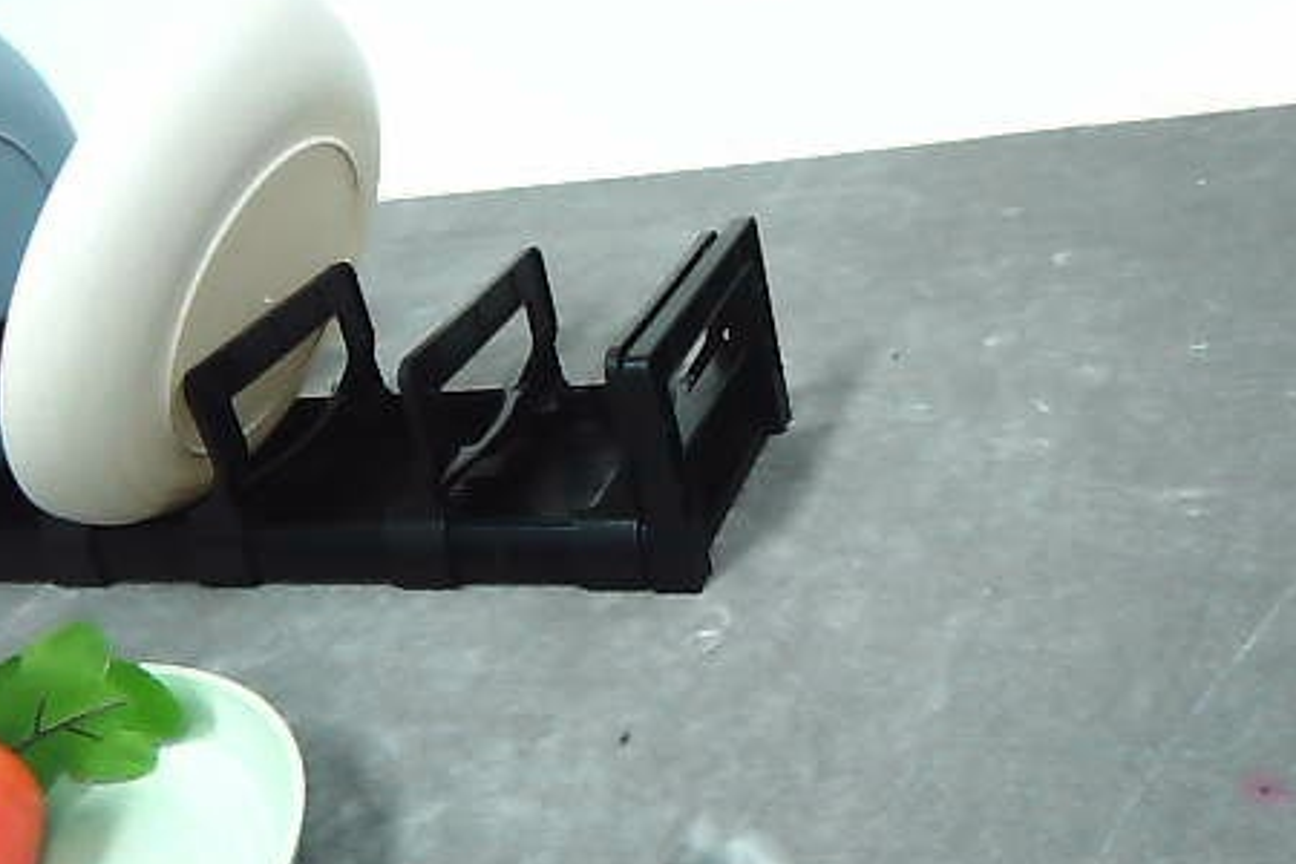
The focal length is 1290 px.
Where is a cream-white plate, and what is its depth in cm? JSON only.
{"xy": [188, 252], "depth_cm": 38.3}
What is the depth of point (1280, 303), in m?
0.48
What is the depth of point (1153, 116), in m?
0.69
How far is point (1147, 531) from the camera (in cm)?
38.0
